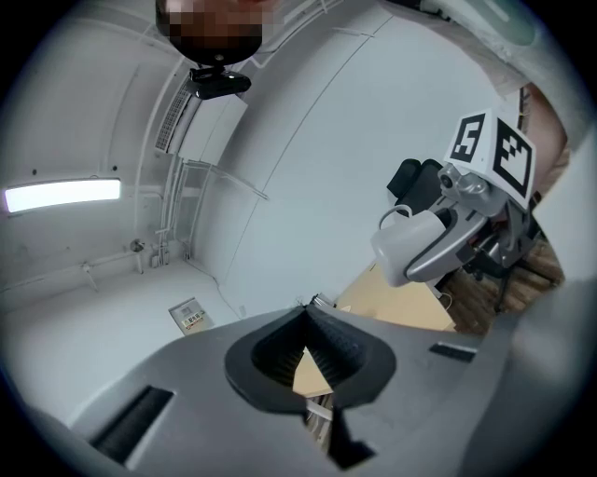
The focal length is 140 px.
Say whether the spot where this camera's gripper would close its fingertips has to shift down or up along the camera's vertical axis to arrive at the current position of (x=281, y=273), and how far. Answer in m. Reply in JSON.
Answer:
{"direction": "down", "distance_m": 0.374}

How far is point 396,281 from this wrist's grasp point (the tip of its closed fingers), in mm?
113

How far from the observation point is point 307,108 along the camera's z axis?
1.156m

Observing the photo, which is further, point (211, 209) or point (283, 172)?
point (211, 209)

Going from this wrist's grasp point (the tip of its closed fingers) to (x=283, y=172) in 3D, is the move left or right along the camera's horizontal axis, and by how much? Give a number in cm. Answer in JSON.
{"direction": "left", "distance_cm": 18.6}

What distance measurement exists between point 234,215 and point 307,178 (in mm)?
1085

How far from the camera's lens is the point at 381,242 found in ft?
0.547

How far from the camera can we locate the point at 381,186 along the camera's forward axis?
1.055 m

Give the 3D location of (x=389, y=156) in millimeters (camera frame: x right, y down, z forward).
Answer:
(754, -682, 980)

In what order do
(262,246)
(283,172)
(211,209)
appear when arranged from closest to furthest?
(283,172) → (262,246) → (211,209)

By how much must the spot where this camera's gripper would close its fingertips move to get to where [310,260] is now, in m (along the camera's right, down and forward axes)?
(0.096, 0.186, 1.333)

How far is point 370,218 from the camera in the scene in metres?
1.140

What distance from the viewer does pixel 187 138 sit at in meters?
1.033

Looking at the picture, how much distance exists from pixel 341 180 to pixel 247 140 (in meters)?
1.285

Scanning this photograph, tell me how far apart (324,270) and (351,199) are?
736 millimetres

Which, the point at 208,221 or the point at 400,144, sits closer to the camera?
the point at 400,144

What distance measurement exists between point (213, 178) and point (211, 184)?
105 millimetres

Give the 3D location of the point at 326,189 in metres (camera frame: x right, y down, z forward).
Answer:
(0.239, -0.444, 1.255)

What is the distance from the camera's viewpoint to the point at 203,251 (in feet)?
7.203

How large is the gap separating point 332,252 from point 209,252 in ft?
6.597

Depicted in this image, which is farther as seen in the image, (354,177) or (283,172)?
(283,172)

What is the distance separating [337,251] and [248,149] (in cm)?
157.8

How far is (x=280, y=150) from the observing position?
1.358 metres

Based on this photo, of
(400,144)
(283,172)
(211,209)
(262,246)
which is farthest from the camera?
(211,209)

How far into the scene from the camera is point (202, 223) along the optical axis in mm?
2064

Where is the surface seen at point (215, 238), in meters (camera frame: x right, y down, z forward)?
(-1.304, 0.010, 1.995)

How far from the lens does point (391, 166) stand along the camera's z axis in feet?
3.246
